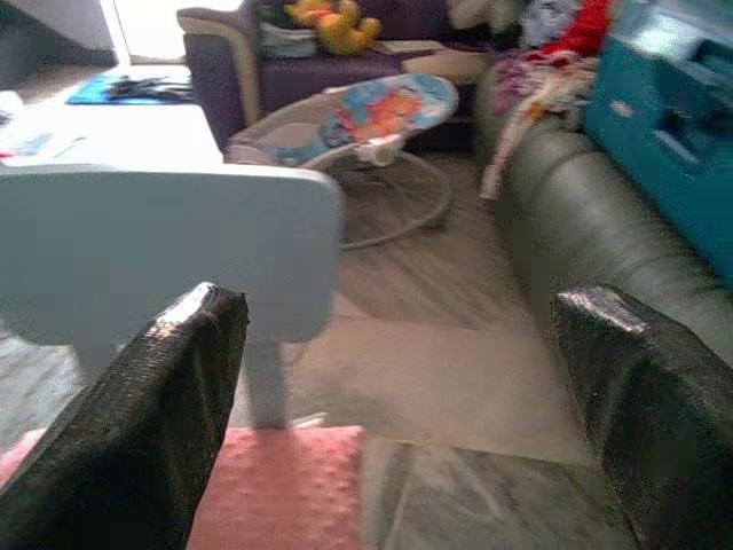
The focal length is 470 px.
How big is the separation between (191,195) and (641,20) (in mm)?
818

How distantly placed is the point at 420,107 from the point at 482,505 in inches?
40.39

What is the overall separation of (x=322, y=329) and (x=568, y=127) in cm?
77.1

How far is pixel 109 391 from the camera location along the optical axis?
6.2 cm

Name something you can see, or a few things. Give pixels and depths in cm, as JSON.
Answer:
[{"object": "pillow", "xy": [276, 486], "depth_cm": 47.8}]

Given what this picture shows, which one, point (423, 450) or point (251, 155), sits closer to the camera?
point (423, 450)

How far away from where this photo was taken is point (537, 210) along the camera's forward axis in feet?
3.164

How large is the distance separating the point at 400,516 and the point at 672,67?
33.98 inches

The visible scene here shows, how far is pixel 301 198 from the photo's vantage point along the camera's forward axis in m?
0.412

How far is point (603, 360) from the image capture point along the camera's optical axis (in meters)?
0.083

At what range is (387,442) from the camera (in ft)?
3.028

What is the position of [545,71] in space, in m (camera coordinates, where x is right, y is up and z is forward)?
(0.416, 0.474, 1.091)

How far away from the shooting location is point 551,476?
885mm

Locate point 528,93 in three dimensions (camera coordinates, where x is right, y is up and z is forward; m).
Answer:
(0.378, 0.426, 1.100)

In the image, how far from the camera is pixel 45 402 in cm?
96.2

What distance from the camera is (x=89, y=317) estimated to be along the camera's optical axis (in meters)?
0.476

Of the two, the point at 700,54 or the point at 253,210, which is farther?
the point at 700,54

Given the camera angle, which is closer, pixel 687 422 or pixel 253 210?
pixel 687 422
